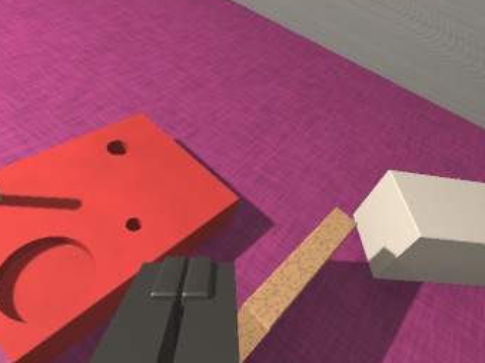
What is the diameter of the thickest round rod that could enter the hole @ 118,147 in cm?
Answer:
1.7
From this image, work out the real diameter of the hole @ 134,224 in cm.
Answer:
1.1
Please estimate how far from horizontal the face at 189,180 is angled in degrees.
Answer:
0
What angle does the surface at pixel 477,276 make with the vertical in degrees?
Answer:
0
